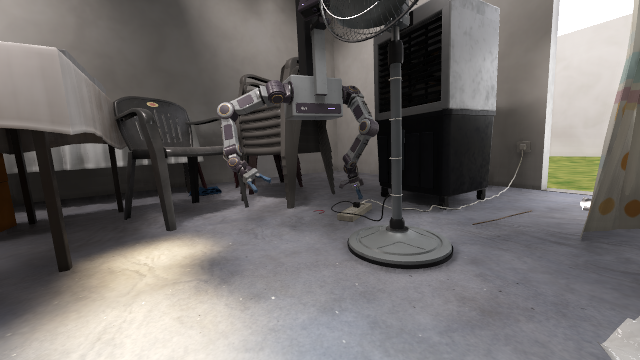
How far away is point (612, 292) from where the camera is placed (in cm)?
62.4

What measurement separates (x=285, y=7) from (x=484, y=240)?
3.793 meters

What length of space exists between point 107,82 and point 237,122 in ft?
6.028

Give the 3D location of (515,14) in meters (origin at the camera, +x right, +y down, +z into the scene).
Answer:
(1.455, -1.232, 1.867)

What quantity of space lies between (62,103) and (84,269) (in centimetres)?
57.6

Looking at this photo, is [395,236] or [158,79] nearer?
[395,236]

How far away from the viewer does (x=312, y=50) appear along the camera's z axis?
4.183 ft

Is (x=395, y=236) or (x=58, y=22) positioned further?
(x=58, y=22)

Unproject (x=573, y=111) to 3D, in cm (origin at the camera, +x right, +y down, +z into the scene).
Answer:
(457.6, -123.7, 452.8)

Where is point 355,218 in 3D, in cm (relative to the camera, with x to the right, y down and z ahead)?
(18.8, 20.3, 132.6)

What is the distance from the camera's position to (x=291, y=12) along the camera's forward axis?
11.566 feet

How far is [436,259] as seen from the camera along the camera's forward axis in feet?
2.620

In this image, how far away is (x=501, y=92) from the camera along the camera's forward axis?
1999mm

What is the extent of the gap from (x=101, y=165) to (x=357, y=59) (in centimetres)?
310.9

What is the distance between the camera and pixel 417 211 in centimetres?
144.4

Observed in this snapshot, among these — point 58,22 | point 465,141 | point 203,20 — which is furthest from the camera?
point 203,20

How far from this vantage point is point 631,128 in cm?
93.4

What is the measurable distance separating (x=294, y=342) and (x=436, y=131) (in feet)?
4.205

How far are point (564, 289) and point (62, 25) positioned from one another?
4.001 meters

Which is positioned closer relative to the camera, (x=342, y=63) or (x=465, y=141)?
(x=465, y=141)

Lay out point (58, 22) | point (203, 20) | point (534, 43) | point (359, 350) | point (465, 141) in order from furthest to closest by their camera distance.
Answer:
point (203, 20) > point (58, 22) > point (534, 43) > point (465, 141) > point (359, 350)

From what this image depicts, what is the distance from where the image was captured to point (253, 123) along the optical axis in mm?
1785

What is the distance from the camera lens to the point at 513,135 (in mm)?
1960
